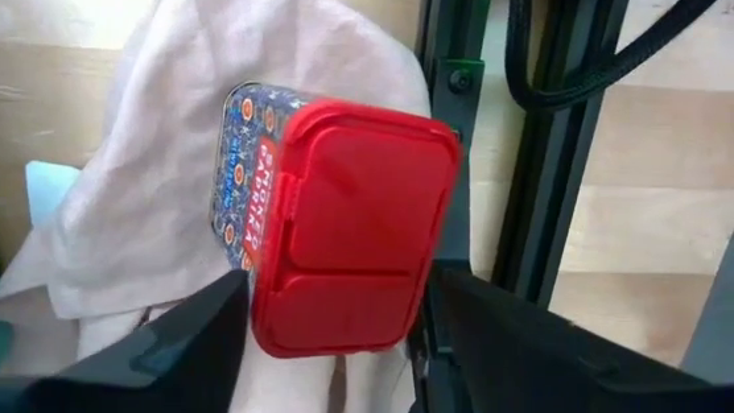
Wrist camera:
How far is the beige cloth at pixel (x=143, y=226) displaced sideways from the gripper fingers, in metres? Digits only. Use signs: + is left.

0.076

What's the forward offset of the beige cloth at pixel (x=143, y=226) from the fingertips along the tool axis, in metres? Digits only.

0.056

